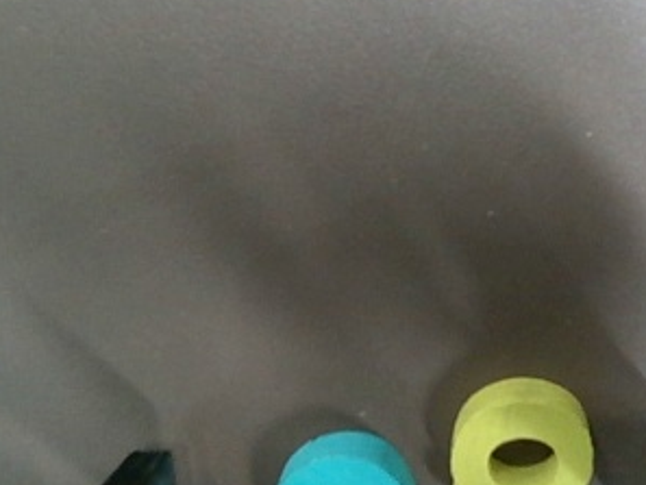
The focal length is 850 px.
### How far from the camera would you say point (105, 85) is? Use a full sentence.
Point (105, 85) has a depth from the camera of 14.3 cm.

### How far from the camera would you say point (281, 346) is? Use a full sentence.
Point (281, 346) has a depth from the camera of 15.3 cm.

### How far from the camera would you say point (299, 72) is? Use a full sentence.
Point (299, 72) has a depth from the camera of 13.7 cm.

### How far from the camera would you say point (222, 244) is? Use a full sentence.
Point (222, 244) has a depth from the camera of 14.8 cm.

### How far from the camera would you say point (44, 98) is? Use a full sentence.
Point (44, 98) has a depth from the camera of 14.5 cm.

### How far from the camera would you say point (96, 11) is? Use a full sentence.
Point (96, 11) has a depth from the camera of 13.9 cm.

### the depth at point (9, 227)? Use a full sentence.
The photo places point (9, 227) at a depth of 15.3 cm.

